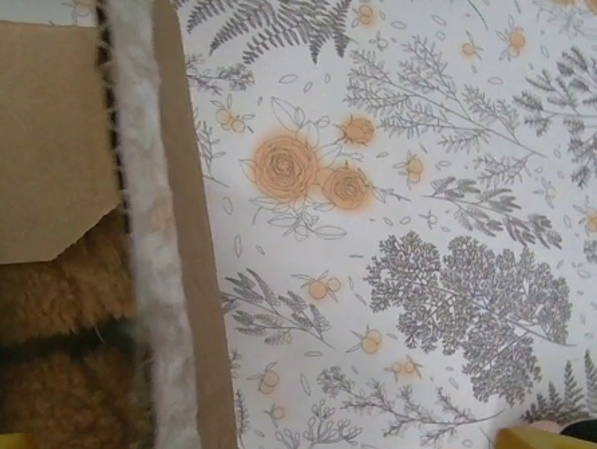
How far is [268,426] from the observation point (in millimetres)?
298

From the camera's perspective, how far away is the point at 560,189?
0.389m

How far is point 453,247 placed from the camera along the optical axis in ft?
1.164

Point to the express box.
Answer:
[170, 271]

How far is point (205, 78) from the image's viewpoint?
1.053ft

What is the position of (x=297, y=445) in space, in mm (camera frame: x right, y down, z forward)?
(0, 130, 302)

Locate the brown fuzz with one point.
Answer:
[30, 365]

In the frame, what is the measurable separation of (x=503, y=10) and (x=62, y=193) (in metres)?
0.362

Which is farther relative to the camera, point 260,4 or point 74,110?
point 260,4

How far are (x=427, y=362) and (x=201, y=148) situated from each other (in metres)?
0.195

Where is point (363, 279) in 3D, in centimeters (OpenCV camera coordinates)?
(4.0, 3.5, 33.1)

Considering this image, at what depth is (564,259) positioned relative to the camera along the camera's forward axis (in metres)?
0.380

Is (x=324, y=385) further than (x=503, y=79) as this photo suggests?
No

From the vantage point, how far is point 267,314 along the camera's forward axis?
309mm

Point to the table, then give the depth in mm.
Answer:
(404, 204), 349 mm

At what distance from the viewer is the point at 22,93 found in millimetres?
138

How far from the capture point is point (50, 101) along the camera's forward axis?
0.141 m

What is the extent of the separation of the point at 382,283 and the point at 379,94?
0.125 m

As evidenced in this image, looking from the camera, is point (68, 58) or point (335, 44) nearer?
point (68, 58)

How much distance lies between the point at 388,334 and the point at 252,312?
89 millimetres
